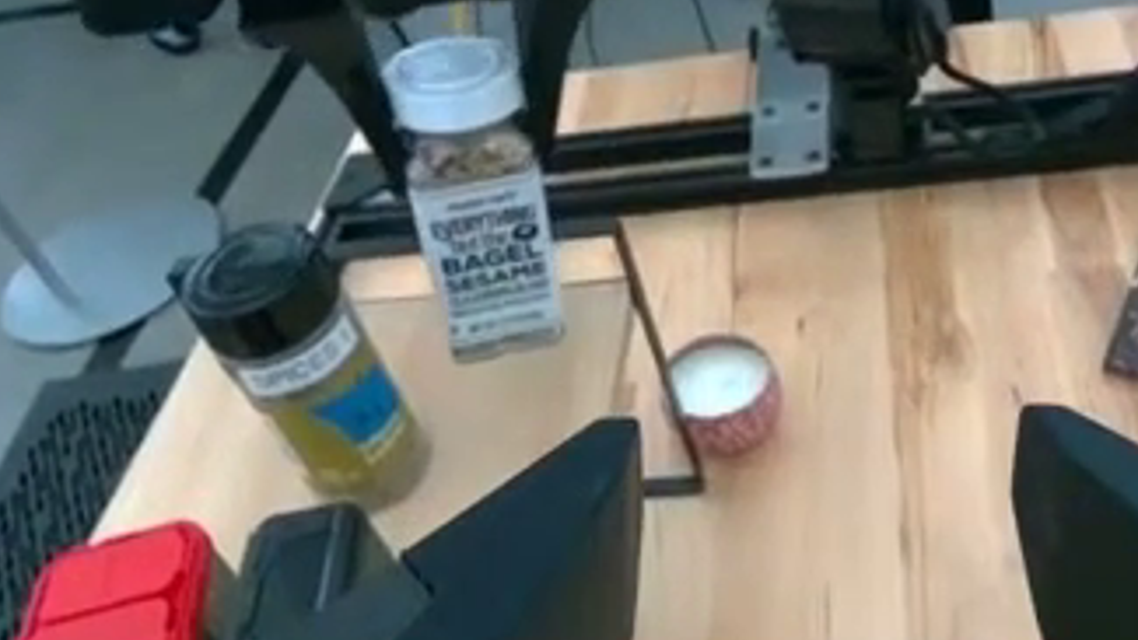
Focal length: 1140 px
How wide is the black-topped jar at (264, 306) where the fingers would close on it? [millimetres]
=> 41 mm.
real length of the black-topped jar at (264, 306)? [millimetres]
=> 111 mm.
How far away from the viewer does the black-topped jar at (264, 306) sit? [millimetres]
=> 345 mm.
